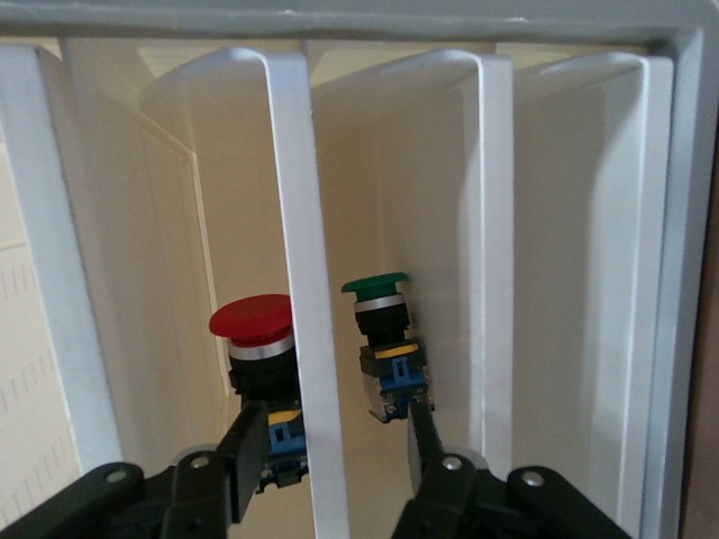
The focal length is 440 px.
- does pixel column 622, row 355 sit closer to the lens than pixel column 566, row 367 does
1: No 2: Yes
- 2
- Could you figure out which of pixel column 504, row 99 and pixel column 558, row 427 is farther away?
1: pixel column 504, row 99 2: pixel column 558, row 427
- 2
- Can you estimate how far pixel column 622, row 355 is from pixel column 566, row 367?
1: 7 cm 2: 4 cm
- 2
